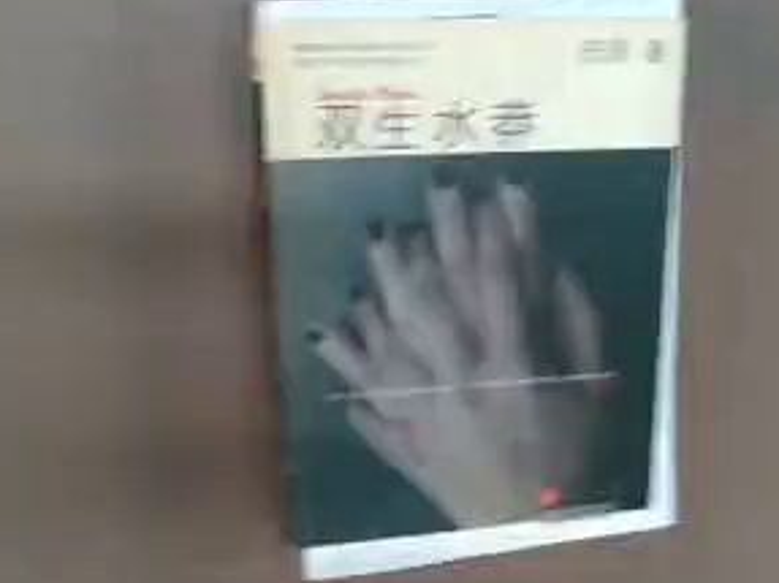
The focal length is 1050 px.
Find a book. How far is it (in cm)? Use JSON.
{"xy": [473, 150], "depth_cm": 41.5}
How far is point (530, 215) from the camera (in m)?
0.427
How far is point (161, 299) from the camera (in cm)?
45.0
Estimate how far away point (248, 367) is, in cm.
46.7
